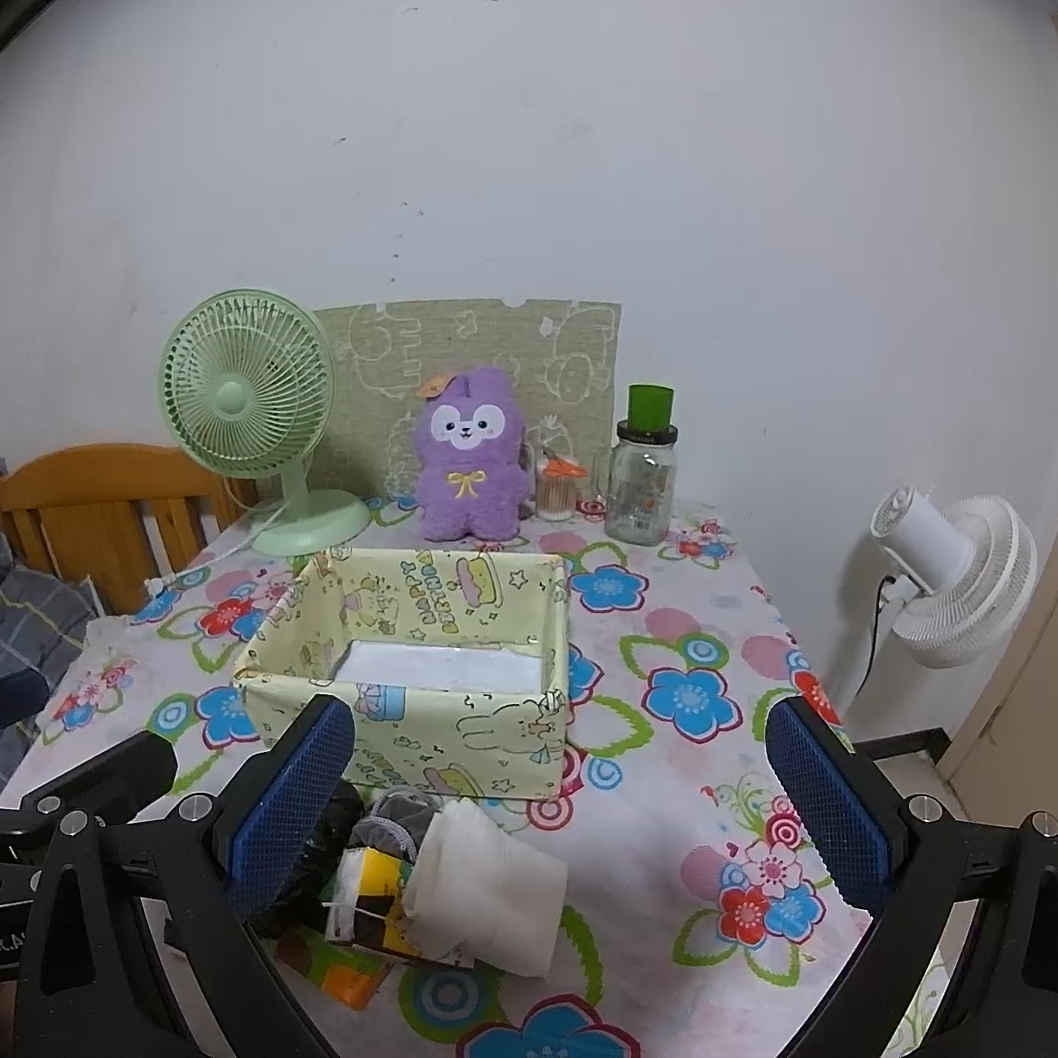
- Width of the purple plush located at [469, 461] please. Use cm. No need to be exact. Leave out the unit.
= 12
- please estimate depth for the yellow cartoon-print box located at [433, 733]
Use cm. No need to be exact. Leave out the unit.
= 25
- Say how far the white floor fan located at [954, 570] is from the purple plush located at [469, 461]. Use cm. No need to be exact. Leave out the unit.
= 69
